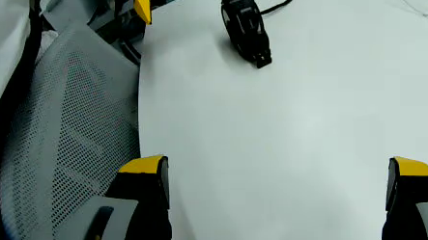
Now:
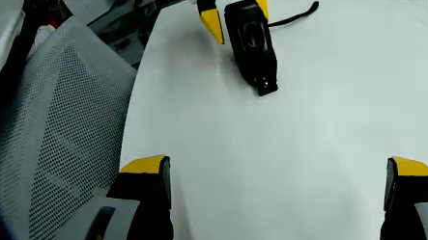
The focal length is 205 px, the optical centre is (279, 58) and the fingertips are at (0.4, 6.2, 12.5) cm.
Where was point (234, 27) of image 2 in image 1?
[233, 14]
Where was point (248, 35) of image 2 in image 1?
[247, 19]
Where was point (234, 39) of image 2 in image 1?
[232, 25]
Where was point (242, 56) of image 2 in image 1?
[241, 38]
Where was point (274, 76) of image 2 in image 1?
[268, 51]
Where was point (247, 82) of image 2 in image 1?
[246, 59]
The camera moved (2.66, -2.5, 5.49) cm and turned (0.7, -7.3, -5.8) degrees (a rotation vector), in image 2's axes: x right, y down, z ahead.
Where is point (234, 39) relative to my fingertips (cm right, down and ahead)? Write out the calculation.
Same point in image 1: (232, 25)
Lens distortion: small
With the camera's turn undone = (232, 25) rotated by (-0.7, 7.3, 5.8) degrees = (262, 25)
Parallax in x = 262 - 234 = 28 px
Pixels from centre = 262 - 279 = -17 px
Depth = (focal length × move right - pixels from centre × move ahead) / parallax = (205 × 2.66 - (-17) × 5.49) / 28 = (545.3 - (-93.33)) / 28 = 638.63 / 28 = 22.8 cm
Right of the camera = (x - centre x) × depth / focal length = (234 - 279) × 22.8 / 205 = -5.0 cm
Down from the camera = (y - centre y) × depth / focal length = (39 - 58) × 22.8 / 205 = -2.1 cm
Offset = (right, down, depth) - fingertips = (-5.0, -2.1, 22.8) - (0.4, 6.2, 12.5) = (-5.4, -8.3, 10.3) cm
Between the fingers? no
